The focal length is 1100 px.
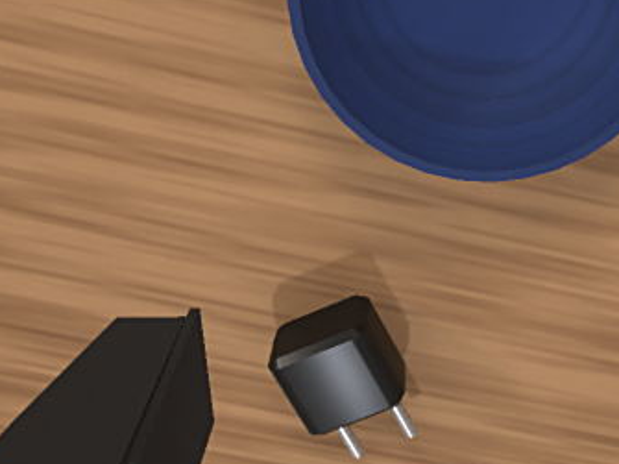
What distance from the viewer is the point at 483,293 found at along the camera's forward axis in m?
0.347

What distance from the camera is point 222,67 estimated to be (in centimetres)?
32.1

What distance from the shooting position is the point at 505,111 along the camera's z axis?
1.000 feet

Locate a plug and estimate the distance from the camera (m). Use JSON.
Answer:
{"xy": [340, 370], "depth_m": 0.335}

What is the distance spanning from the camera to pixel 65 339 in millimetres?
369

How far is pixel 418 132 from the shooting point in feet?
0.985

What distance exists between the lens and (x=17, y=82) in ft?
1.082

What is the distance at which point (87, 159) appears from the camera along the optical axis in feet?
1.112

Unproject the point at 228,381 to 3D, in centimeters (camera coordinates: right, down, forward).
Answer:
(-2.6, 4.9, 37.1)

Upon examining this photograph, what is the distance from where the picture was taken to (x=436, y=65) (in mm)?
308
